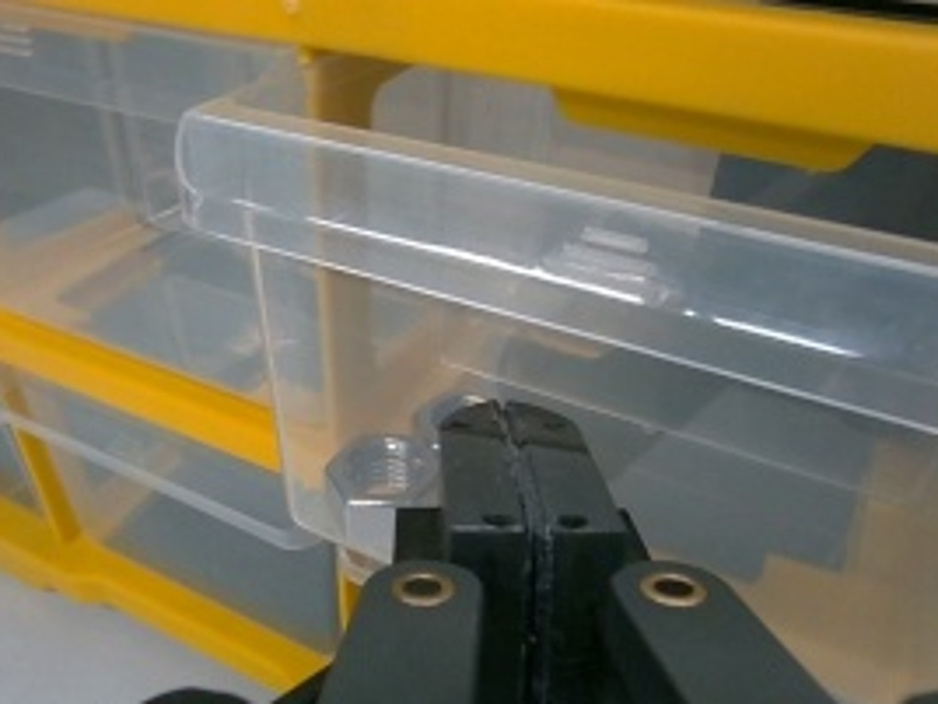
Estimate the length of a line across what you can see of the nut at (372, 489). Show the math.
Actual size ~ 2.0 cm
Endpoints: (344, 535), (406, 438)
Apparent size = sqrt((406 - 344)**2 + (535 - 438)**2) = 115 px
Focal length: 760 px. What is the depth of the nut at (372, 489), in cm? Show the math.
Distance from the camera = focal length * actual size / apparent size = 760 * 2.0 / 115 = 13.2 cm
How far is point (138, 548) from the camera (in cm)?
25.6
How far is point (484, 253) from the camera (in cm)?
8.4
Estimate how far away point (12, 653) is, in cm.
26.0
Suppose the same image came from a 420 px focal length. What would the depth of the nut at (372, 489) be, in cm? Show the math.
Distance from the camera = focal length * actual size / apparent size = 420 * 2.0 / 115 = 7.3 cm
